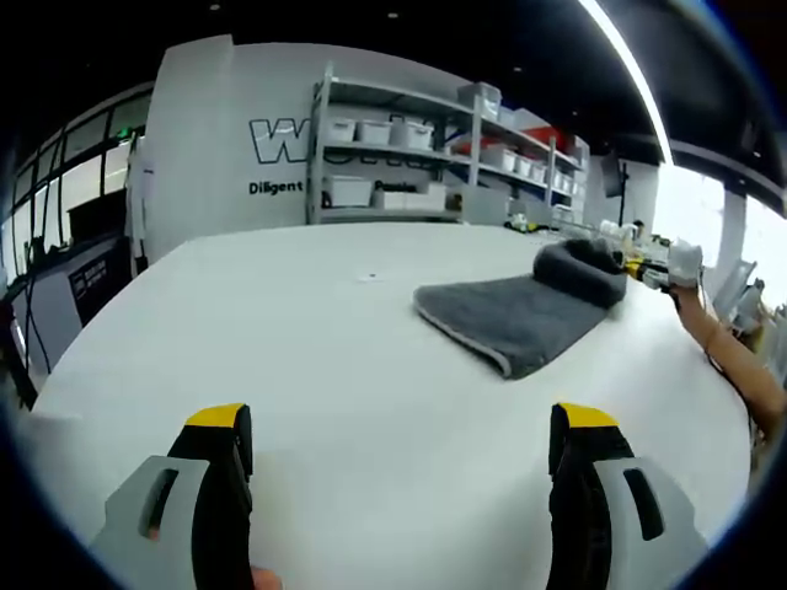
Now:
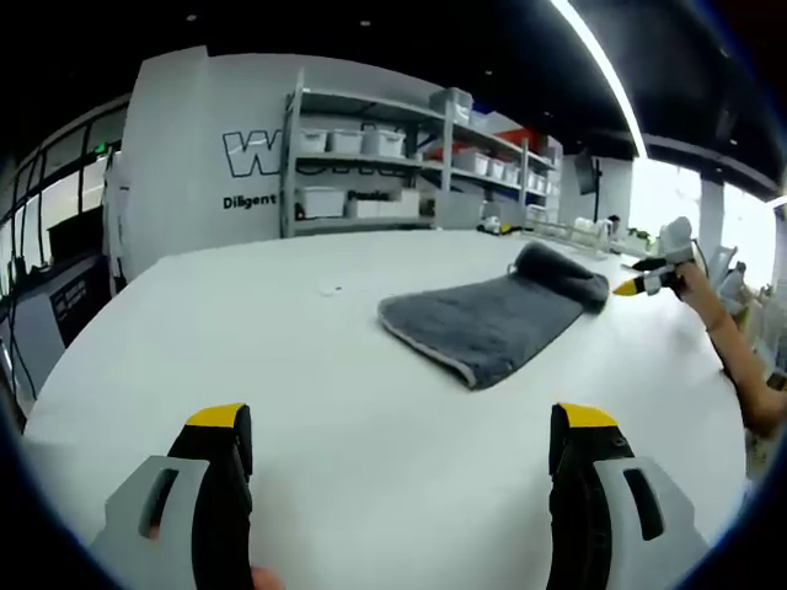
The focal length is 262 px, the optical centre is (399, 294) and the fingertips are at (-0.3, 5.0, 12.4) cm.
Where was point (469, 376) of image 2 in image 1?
[504, 366]
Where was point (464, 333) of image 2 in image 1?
[498, 325]
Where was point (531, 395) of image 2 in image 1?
[558, 389]
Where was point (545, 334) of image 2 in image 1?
[575, 330]
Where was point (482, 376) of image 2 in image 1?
[517, 367]
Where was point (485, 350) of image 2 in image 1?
[519, 341]
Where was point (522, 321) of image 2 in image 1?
[553, 315]
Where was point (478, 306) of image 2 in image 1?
[510, 300]
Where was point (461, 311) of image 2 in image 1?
[494, 303]
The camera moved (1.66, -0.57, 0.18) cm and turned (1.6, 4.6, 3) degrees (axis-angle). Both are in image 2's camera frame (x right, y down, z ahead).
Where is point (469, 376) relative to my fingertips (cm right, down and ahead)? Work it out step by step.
In image 1: (504, 366)
Lens distortion: too large to triangulate
Depth by eye ≈ 19.2 cm
Right of the camera ≈ 5.5 cm
Down from the camera ≈ 6.4 cm
From the fingertips = (right, down, depth) − fingertips = (5.5, 6.4, 19.2) − (-0.3, 5.0, 12.4) = (5.8, 1.4, 6.8) cm
Between the fingers? no
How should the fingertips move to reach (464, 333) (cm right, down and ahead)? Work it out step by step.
In image 1: (498, 325)
Lens distortion: too large to triangulate
Depth by eye ≈ 25.9 cm
Right of the camera ≈ 6.6 cm
Down from the camera ≈ 4.0 cm
From the fingertips = (right, down, depth) − fingertips = (6.6, 4.0, 25.9) − (-0.3, 5.0, 12.4) = (6.9, -1.0, 13.5) cm
Between the fingers? no
